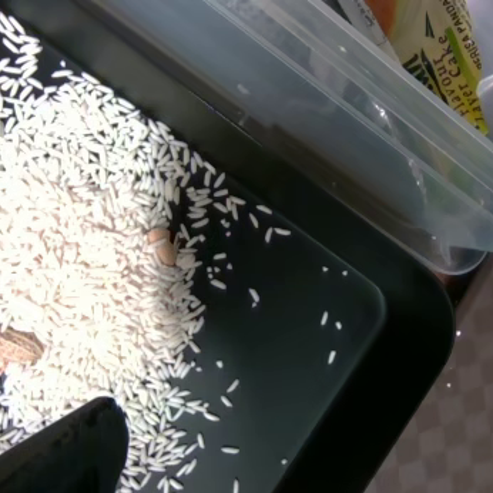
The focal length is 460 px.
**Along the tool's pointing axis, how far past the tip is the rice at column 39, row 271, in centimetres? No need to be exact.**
8

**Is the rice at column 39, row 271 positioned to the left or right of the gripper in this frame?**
left

